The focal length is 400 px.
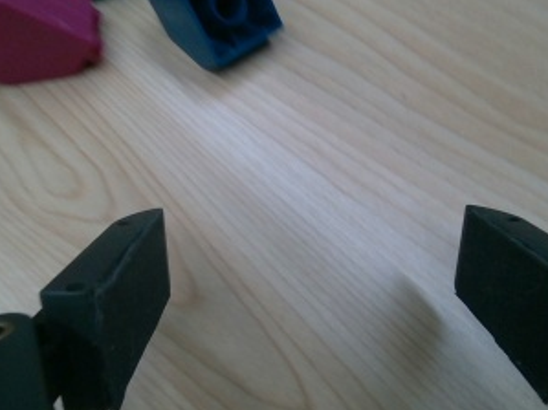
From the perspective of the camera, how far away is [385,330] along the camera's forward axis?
0.11 meters

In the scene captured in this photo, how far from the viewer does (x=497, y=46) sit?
0.16 metres

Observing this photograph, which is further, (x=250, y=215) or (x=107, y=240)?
(x=250, y=215)

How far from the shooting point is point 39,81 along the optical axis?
14.3cm

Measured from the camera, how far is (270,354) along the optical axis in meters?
0.10

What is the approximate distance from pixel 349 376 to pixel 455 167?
7.7 centimetres

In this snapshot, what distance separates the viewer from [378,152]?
135mm

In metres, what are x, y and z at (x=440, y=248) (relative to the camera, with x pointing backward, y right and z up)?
(-0.119, 0.050, -0.013)

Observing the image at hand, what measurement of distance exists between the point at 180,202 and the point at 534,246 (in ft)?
0.30

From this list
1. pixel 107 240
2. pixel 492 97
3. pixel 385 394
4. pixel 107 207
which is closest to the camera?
pixel 107 240

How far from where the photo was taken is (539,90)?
0.15 meters

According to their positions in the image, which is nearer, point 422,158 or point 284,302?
point 284,302

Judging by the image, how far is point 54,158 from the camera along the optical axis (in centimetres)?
12.9

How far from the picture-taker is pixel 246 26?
148 millimetres

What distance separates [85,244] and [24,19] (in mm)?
75

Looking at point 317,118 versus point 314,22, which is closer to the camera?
point 317,118

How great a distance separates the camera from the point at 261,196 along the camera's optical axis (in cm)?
12.5

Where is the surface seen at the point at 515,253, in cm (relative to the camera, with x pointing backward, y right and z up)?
(-7.3, 4.5, -0.9)

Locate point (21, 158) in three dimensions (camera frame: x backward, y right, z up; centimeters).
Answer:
(-12.8, -8.1, 1.5)

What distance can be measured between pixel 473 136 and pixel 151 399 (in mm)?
131

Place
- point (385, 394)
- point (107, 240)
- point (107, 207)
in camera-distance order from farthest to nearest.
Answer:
1. point (107, 207)
2. point (385, 394)
3. point (107, 240)

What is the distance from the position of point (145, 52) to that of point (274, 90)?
0.05 meters

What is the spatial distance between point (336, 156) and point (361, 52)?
5.2 cm
